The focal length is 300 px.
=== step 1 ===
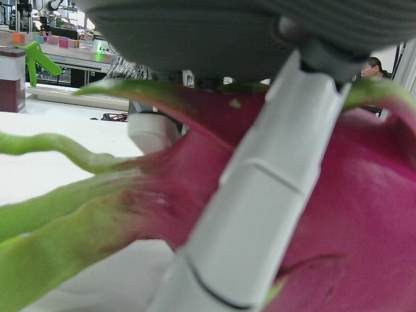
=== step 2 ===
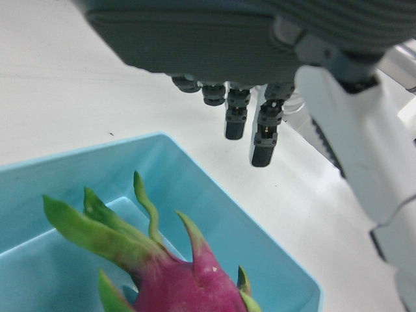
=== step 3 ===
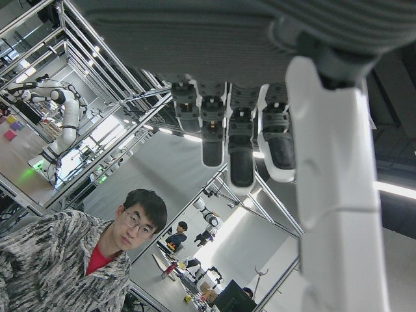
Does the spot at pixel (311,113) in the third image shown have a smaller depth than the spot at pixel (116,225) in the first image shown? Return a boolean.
True
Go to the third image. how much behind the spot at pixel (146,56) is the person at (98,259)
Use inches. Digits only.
39.7
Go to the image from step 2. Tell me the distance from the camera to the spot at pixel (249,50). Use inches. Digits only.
4.1
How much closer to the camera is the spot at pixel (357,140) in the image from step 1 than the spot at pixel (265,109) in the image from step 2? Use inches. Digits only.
4.4
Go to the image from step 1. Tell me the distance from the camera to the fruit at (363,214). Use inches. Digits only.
4.0
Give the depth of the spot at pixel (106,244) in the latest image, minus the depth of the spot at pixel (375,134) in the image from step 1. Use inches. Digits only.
40.4
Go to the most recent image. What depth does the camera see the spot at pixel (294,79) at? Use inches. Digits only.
3.7
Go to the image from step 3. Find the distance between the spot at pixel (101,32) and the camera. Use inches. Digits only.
4.0
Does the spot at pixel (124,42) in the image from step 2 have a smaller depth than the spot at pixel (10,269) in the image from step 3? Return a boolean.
True
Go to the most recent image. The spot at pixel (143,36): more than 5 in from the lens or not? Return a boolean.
False
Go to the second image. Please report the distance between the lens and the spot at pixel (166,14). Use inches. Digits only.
3.7
